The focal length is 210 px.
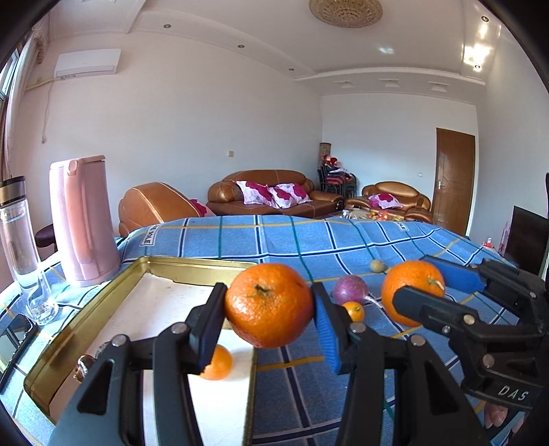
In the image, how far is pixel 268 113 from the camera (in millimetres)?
3126

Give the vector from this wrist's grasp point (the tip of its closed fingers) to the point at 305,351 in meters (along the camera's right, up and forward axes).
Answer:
(0.041, -0.092, 0.069)

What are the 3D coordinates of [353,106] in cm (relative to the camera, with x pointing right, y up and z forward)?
(186.5, 280.7, 371.4)

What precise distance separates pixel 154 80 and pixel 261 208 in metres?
2.094

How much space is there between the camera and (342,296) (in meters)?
0.250

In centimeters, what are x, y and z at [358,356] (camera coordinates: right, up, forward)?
(3.2, -4.3, 6.0)

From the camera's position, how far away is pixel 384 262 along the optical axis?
15.53 inches

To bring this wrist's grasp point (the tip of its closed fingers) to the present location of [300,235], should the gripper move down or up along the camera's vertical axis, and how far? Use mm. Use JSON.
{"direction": "up", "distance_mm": 33}

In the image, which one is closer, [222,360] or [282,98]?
[222,360]

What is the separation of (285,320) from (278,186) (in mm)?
3020

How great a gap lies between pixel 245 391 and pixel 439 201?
4530mm

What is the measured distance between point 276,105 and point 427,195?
10.929ft

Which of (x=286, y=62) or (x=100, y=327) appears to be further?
(x=286, y=62)

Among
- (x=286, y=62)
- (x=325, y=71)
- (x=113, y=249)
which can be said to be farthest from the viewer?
(x=325, y=71)

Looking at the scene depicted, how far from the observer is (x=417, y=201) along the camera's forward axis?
3.003m

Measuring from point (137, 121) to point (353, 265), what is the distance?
2.527 m

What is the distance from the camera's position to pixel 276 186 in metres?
3.071

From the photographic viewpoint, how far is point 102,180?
28.4 centimetres

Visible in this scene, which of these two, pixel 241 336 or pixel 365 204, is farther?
pixel 365 204

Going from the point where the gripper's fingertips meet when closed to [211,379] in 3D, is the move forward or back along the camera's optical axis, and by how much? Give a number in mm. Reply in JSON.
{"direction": "forward", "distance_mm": 20}

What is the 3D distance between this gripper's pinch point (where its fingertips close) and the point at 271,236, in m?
0.303

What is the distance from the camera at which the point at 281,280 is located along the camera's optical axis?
101mm

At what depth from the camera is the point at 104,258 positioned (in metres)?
0.298

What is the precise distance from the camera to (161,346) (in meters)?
0.063

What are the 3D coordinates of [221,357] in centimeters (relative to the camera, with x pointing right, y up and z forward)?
(-4.0, -10.4, 15.4)

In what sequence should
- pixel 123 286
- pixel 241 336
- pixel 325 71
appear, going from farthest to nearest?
pixel 325 71
pixel 123 286
pixel 241 336

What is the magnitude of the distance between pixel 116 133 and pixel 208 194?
1.473 metres
